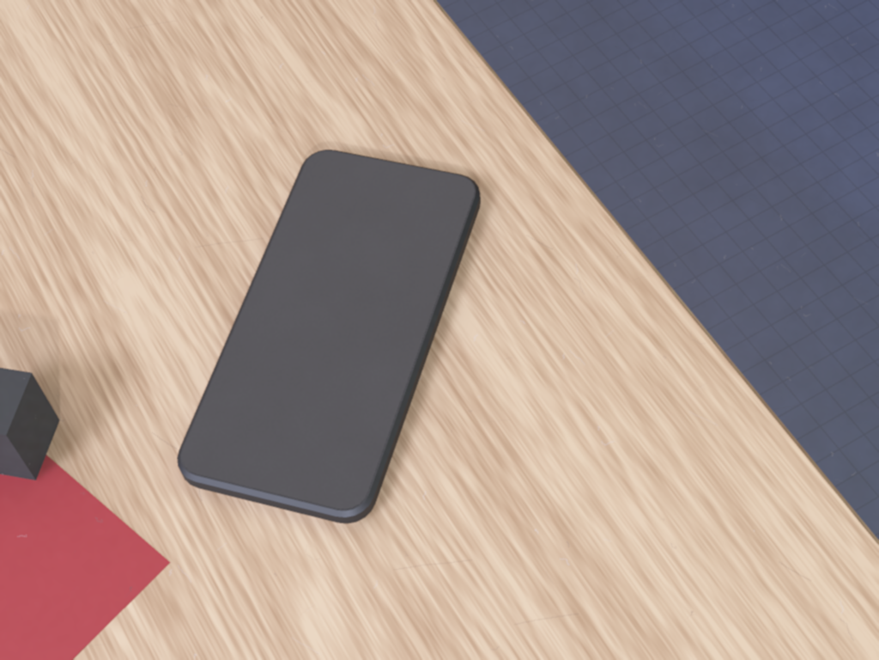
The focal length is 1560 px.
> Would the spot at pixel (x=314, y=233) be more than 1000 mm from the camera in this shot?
No
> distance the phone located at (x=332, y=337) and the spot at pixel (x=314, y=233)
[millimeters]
46 mm
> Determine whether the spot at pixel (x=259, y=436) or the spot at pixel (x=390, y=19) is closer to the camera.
The spot at pixel (x=259, y=436)
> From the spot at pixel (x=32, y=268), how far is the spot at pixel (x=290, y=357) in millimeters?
112 mm
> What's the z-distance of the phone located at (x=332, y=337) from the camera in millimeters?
542 mm
